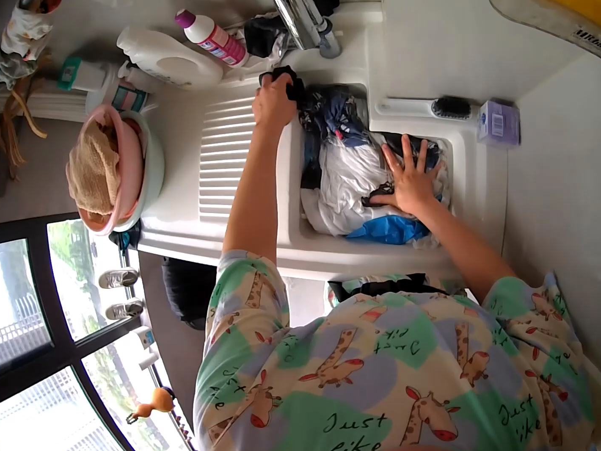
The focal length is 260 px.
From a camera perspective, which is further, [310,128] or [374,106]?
[310,128]

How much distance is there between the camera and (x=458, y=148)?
17.64 inches

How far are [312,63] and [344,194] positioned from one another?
0.312m

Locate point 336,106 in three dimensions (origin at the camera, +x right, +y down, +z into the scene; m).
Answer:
(0.077, -0.269, 0.546)

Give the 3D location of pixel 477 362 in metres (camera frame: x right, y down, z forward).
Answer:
(0.161, 0.131, 0.176)

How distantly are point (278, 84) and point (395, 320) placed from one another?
43.9cm

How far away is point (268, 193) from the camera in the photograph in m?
0.408

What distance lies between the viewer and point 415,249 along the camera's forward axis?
51.5 cm

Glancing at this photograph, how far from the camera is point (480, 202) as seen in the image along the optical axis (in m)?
0.425

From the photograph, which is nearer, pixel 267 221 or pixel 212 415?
pixel 212 415

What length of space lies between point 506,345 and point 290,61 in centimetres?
64.8

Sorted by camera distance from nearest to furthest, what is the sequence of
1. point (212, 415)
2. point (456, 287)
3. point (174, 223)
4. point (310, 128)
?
point (212, 415), point (456, 287), point (310, 128), point (174, 223)

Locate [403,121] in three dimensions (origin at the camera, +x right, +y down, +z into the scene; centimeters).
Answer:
(20.4, -20.9, 46.7)

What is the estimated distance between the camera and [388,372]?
20.2 cm

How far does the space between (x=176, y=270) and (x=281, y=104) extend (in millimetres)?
800

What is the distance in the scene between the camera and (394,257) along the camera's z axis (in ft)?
1.699

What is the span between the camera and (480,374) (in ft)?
0.538

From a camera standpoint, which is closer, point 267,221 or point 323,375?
point 323,375

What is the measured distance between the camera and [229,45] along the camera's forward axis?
18.07 inches

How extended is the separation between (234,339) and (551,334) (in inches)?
13.70

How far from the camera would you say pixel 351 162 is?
553 millimetres

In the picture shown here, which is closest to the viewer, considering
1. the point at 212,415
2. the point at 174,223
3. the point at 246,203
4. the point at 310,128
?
the point at 212,415

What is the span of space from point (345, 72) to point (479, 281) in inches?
19.54
